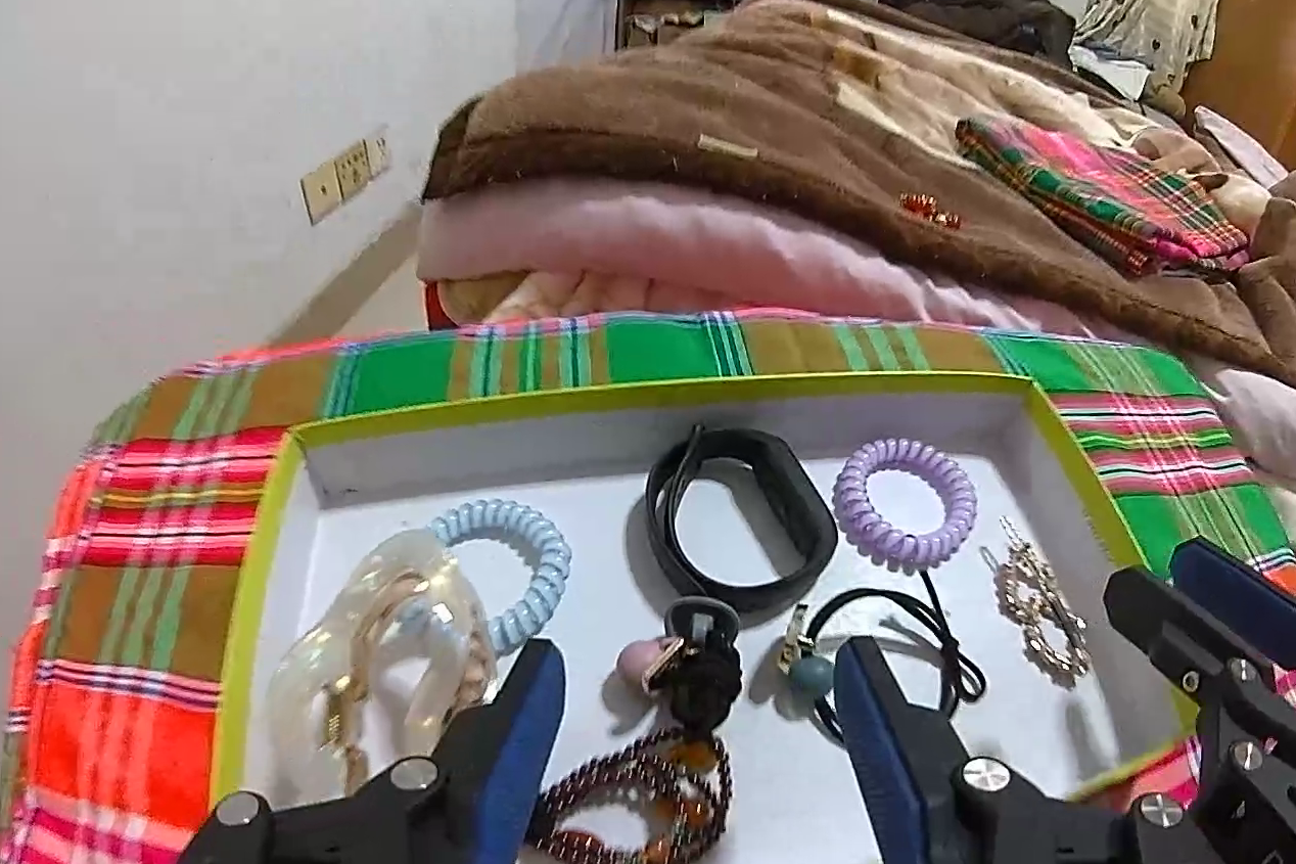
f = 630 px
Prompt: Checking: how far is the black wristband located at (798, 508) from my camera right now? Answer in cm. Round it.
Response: 19cm

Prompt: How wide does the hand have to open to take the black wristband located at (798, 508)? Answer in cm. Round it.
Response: 6cm

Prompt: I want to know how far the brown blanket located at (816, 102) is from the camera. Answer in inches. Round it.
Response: 19in

